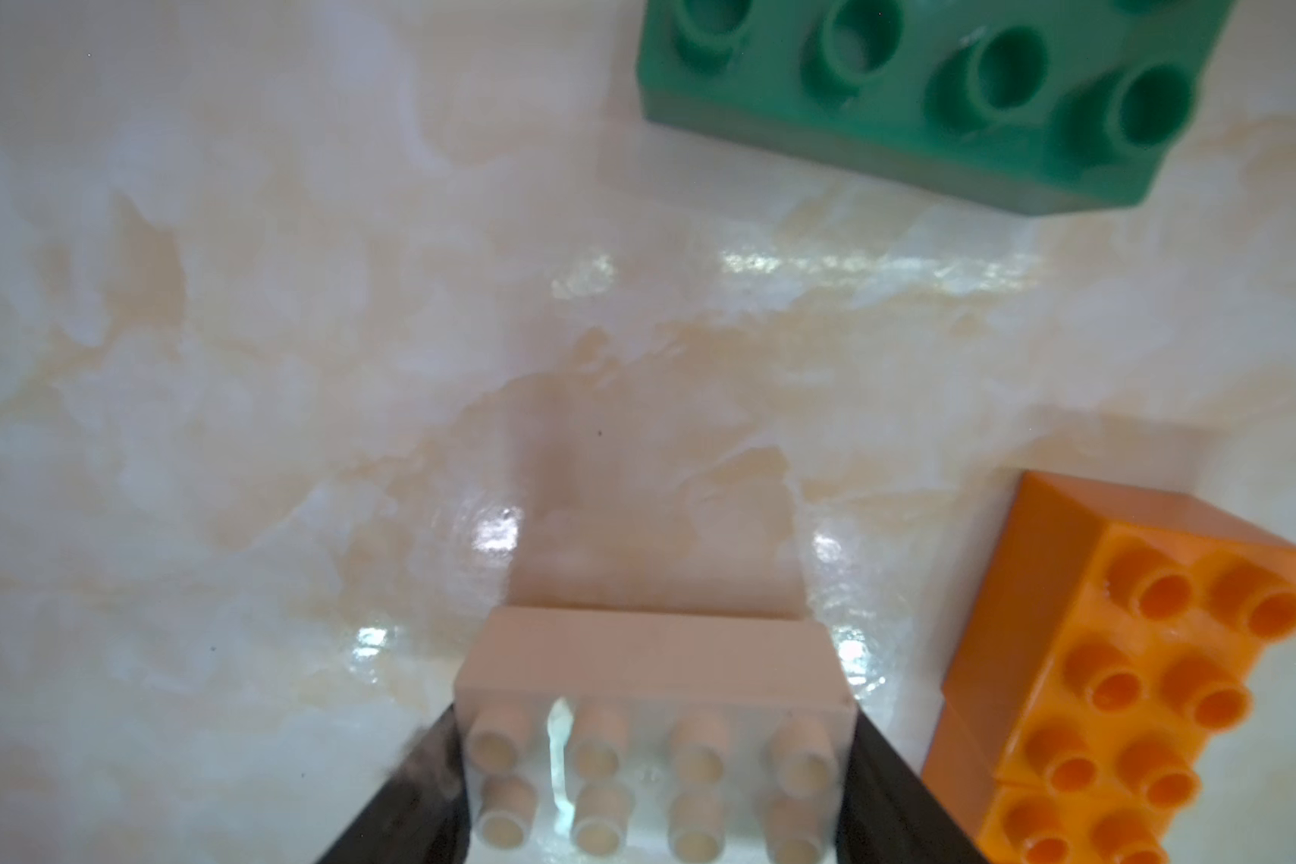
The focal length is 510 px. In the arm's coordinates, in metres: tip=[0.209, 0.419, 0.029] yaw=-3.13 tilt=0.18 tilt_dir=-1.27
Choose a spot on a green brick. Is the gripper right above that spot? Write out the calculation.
Green brick: pixel (1022, 105)
Where the gripper would land: (644, 735)
Error right in the image ~ 0.044 m
Error up in the image ~ 0.093 m
Image right, in the arm's axes = (cos(yaw), sin(yaw)) = (cos(-3.13), sin(-3.13)) = (-1.000, -0.012)
Image up, in the arm's axes = (-sin(yaw), cos(yaw)) = (0.012, -1.000)
Move = error right * image right + error up * image up = 0.044 * (-1.000, -0.012) + 0.093 * (0.012, -1.000) = (-0.043, -0.094) m
New position = tip + move = (0.209, 0.419) + (-0.043, -0.094) = (0.166, 0.325) m
Distance to move = sqrt((-0.043)**2 + (-0.094)**2) = 0.103 m
Lined up (within 0.02 m)? 0.103 >= 0.02, so no
